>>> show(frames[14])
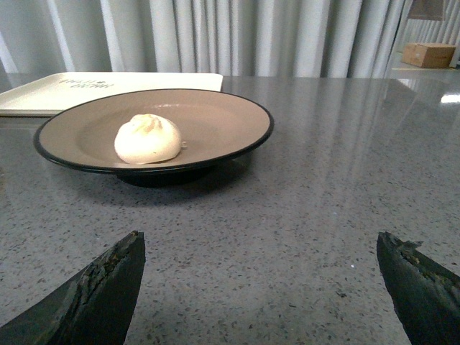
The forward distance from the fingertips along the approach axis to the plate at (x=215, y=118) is 248 millimetres.
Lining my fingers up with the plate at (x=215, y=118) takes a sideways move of 26 millimetres to the left.
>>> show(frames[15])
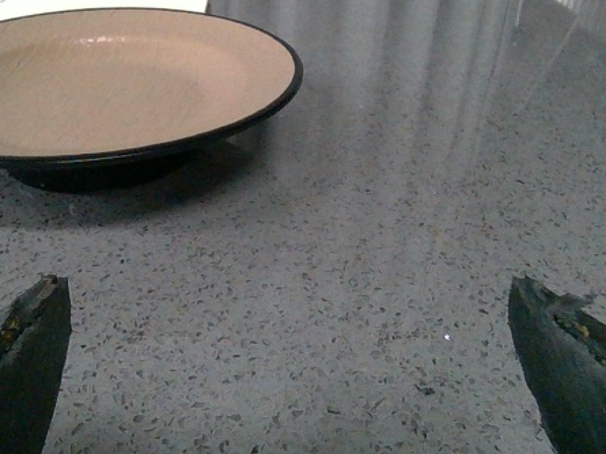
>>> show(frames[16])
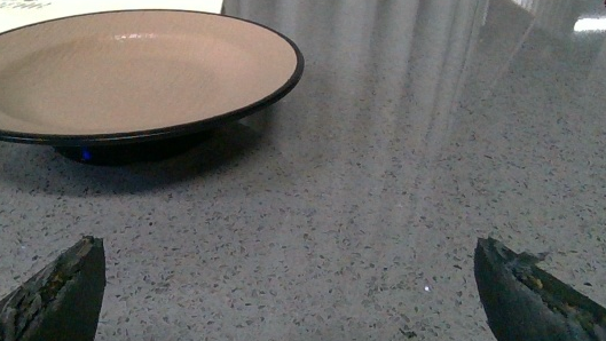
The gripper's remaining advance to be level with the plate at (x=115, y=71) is 249 millimetres.
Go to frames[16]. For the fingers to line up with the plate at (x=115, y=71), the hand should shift 103 millimetres to the left.
